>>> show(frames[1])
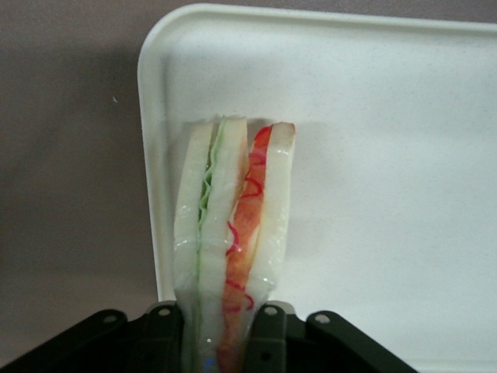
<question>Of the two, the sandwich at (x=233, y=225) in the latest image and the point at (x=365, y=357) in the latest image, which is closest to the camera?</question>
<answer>Going with the point at (x=365, y=357) in the latest image.</answer>
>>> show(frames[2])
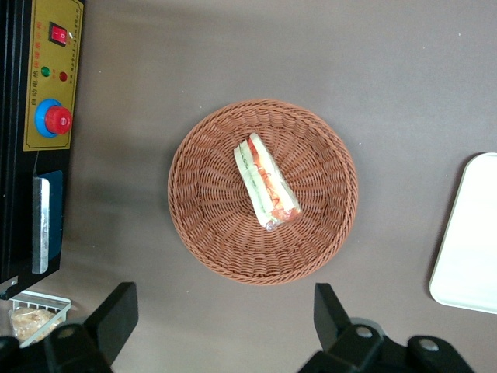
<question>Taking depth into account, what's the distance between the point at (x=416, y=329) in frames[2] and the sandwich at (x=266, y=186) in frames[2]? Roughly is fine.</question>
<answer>I'd say 40 centimeters.</answer>
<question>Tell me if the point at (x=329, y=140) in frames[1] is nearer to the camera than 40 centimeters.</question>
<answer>yes</answer>
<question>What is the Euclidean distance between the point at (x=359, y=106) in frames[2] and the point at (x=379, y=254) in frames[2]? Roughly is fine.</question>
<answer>Straight line: 26 centimeters.</answer>
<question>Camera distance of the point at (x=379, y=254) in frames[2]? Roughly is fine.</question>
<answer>Its depth is about 53 centimeters.</answer>
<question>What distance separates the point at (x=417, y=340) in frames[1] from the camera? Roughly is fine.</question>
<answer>Roughly 25 centimeters from the viewpoint.</answer>
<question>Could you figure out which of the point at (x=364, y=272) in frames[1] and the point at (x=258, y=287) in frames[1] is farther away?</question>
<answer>The point at (x=364, y=272) in frames[1] is farther.</answer>
